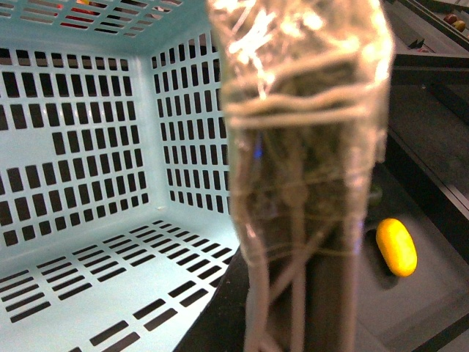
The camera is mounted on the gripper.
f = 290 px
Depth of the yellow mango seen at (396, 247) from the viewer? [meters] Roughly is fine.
0.63 meters.
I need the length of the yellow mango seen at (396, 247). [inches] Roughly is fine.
5 inches.
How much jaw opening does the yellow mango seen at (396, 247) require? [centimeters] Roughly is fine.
7 centimeters.
